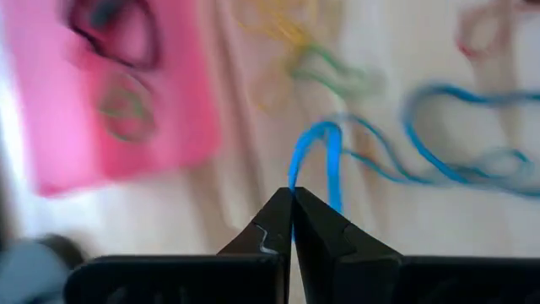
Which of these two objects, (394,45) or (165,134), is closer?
(394,45)

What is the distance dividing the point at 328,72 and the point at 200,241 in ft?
0.684

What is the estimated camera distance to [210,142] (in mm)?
275

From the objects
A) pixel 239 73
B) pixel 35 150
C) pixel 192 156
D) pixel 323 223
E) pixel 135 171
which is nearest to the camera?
pixel 323 223

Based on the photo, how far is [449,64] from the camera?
0.672 feet

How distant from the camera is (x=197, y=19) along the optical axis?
0.274m

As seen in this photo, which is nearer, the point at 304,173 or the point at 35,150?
the point at 304,173

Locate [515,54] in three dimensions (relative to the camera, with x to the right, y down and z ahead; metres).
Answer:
(0.172, -0.071, 0.191)

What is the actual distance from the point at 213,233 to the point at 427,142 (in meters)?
0.212

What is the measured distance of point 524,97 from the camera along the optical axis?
7.50 inches

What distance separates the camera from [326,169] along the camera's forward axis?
238mm

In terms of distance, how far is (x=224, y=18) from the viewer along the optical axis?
0.265 meters

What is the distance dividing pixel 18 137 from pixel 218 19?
336 mm

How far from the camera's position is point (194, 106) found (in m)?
0.279

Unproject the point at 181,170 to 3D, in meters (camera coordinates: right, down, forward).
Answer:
(-0.095, 0.016, 0.287)

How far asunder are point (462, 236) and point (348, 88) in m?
0.145

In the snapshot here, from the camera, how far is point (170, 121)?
290 mm
